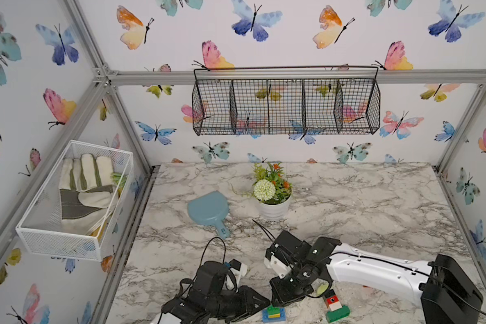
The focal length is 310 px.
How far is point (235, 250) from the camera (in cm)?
100.7
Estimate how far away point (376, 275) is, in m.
0.534
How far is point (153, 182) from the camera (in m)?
1.213
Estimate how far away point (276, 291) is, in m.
0.719
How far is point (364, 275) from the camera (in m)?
0.545
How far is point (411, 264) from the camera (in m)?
0.514
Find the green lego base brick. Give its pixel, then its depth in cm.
(334, 315), 85.2 cm
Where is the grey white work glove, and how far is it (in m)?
(89, 194), 0.767 m
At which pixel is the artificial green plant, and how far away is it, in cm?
(270, 187), 93.3 cm
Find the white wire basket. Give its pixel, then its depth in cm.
(89, 194), 76.7 cm
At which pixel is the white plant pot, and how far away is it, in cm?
(269, 210), 103.2 cm
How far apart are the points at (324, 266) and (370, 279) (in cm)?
8.6
